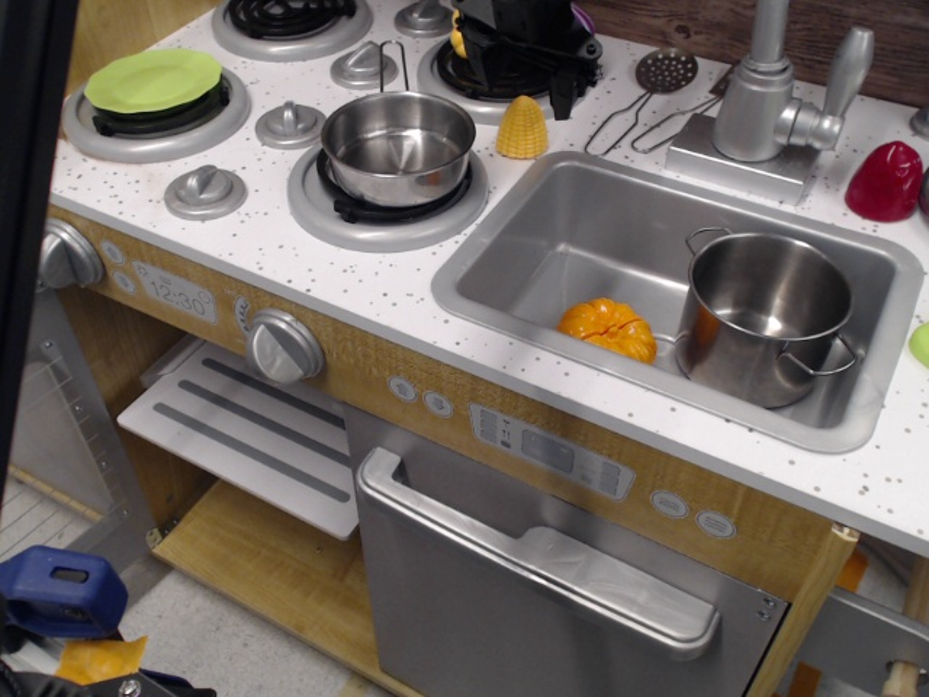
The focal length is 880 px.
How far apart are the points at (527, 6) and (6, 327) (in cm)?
38.1
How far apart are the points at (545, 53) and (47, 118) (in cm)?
40.4
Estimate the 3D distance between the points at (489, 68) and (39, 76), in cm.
44.1
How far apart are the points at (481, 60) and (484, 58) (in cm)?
0.4
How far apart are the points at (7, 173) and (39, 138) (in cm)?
1.1
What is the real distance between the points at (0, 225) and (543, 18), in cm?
40.1
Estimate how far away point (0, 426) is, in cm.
20.2
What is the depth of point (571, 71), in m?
0.534
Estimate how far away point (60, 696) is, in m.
0.271
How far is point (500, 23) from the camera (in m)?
0.528
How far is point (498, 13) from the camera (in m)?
0.520
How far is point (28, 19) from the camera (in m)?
0.178
